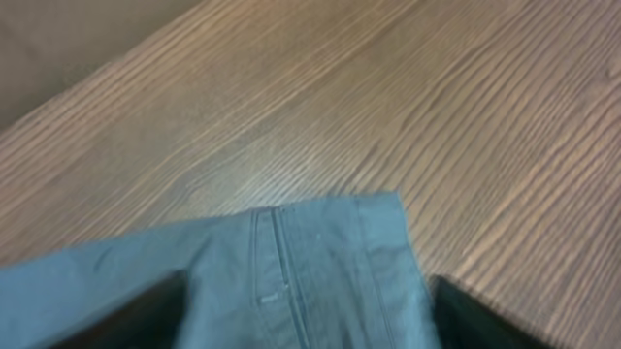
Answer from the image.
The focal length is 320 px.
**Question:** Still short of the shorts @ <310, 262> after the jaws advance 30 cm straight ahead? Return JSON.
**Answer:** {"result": false}

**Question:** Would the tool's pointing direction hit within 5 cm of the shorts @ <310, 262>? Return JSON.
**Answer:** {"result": false}

